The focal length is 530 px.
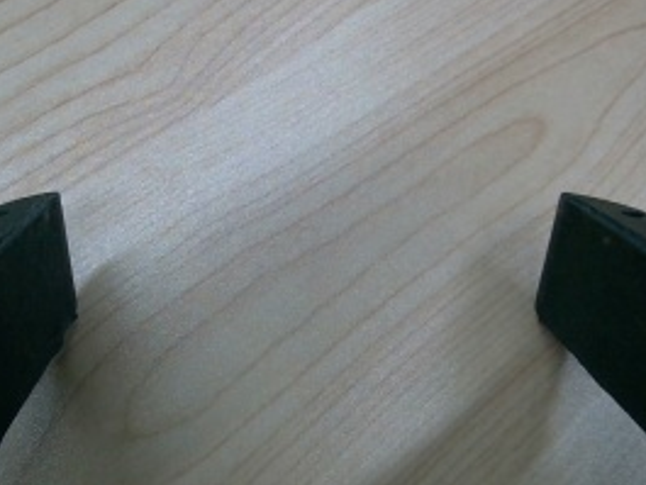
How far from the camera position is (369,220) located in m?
0.11

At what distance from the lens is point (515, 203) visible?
11.7 centimetres

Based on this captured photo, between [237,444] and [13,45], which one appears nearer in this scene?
[237,444]

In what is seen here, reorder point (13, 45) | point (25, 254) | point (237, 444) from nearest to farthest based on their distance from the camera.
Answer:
1. point (25, 254)
2. point (237, 444)
3. point (13, 45)

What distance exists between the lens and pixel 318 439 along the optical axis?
0.10 m

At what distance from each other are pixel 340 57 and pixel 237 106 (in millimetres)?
28

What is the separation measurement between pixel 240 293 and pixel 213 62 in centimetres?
5.6

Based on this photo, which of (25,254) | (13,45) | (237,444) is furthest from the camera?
(13,45)

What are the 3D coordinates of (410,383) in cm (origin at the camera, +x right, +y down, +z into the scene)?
(1.6, 2.7, 10.2)

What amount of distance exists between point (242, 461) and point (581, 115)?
105 millimetres

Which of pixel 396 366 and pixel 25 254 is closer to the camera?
pixel 25 254

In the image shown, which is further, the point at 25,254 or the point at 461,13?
the point at 461,13

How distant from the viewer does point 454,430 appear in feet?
0.33

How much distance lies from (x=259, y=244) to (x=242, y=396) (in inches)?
1.18

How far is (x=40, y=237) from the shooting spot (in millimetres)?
76

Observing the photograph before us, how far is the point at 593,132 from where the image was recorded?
125mm

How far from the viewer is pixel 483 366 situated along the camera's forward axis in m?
0.10

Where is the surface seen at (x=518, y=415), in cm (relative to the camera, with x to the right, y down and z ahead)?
(3.6, 3.2, 10.2)

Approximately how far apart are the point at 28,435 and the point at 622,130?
140mm

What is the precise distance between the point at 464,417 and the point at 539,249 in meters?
0.04

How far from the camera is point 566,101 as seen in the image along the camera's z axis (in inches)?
5.02

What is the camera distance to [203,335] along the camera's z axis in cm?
10.1

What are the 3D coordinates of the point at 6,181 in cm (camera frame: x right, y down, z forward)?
(-6.8, -1.3, 10.7)
